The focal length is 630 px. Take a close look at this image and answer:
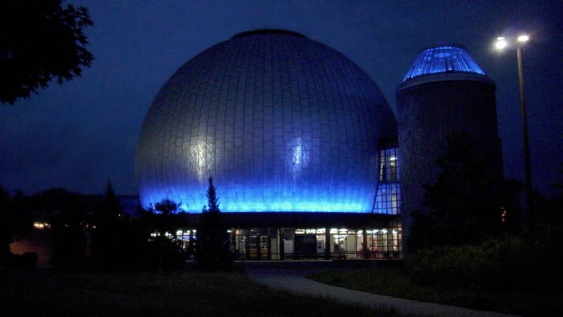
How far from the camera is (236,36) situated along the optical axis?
6134 centimetres

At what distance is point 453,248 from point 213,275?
32.1 feet

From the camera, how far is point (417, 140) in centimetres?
4300

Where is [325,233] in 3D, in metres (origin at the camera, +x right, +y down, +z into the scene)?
(3.60, 6.15, 51.53)

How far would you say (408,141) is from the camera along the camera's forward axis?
43.7 m

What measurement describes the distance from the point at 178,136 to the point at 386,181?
18.4 m

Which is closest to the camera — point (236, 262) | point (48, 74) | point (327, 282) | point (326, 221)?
point (48, 74)

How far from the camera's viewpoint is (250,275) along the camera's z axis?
32.5 meters

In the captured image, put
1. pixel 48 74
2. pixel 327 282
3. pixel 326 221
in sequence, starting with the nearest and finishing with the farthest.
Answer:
pixel 48 74, pixel 327 282, pixel 326 221

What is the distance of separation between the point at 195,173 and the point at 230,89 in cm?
768

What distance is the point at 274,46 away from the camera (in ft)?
187

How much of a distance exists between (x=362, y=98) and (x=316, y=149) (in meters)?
7.71

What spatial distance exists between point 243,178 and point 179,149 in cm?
654

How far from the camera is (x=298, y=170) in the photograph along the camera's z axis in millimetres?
50781

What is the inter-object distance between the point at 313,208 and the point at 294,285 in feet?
88.2

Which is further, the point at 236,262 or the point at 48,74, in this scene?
the point at 236,262

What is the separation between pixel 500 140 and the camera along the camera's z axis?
43719mm

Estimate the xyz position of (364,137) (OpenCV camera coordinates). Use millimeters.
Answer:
(7151, -1809, 53812)

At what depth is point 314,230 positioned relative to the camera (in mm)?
51688

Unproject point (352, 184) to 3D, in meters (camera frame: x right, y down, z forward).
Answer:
(5.96, 2.21, 52.66)

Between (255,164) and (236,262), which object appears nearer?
(236,262)

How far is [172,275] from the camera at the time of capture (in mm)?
26516
